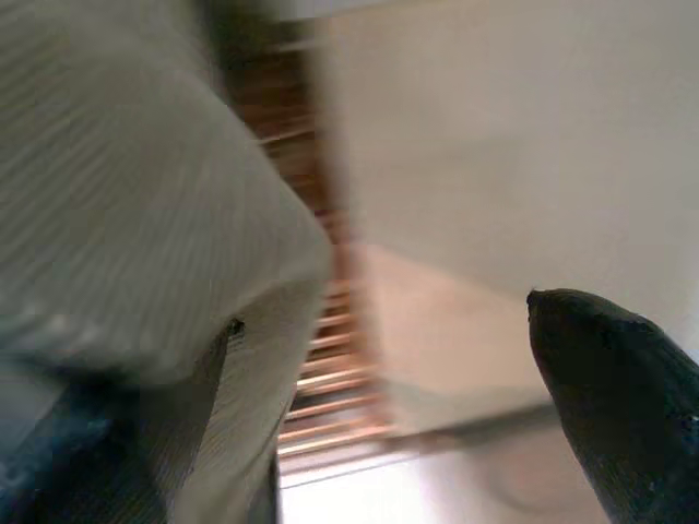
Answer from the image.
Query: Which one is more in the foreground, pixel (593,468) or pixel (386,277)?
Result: The nearer one is pixel (593,468).
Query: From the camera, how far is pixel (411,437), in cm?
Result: Roughly 83.7 centimeters from the viewpoint.
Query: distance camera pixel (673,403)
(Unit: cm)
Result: About 6.1 centimeters.
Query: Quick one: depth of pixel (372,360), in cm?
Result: Depth: 65.0 centimeters.
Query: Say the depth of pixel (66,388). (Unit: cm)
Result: Close to 6.4 centimeters.
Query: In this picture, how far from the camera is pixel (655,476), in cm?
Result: Around 6.4 centimeters.
